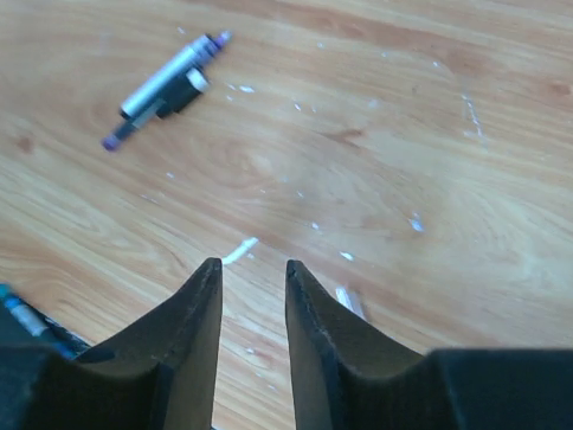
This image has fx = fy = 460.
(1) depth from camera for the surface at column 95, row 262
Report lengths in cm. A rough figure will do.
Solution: 33 centimeters
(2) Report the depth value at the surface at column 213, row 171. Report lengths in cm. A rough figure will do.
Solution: 30 centimeters
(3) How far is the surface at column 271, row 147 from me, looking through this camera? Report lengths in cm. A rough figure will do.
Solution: 29 centimeters
